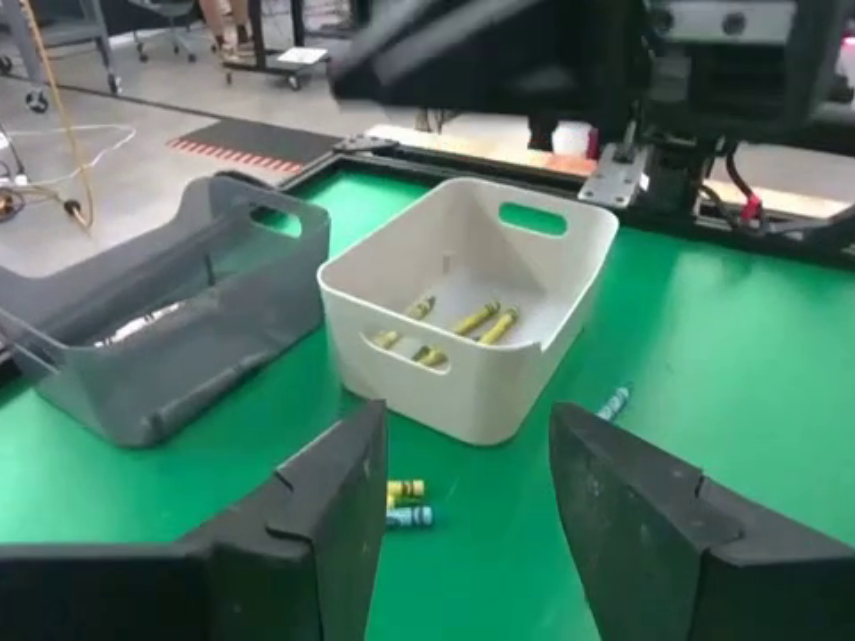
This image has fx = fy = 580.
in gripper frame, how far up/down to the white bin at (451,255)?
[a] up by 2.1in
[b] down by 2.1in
b
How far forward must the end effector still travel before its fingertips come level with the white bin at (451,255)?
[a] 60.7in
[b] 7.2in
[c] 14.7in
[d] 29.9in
c
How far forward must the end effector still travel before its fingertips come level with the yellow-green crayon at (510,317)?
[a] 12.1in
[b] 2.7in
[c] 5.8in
a
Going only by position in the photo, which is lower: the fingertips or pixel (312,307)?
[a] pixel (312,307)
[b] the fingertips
b
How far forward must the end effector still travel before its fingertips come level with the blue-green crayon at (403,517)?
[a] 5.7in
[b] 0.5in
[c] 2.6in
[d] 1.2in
a
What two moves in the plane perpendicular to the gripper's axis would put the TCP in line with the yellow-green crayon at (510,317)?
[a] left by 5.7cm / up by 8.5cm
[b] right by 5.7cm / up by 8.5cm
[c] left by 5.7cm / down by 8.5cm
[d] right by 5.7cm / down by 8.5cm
d
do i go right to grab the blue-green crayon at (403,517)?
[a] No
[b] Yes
a
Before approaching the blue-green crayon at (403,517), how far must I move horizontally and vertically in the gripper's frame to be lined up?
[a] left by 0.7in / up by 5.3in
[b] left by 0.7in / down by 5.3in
b
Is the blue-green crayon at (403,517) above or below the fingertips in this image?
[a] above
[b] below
b
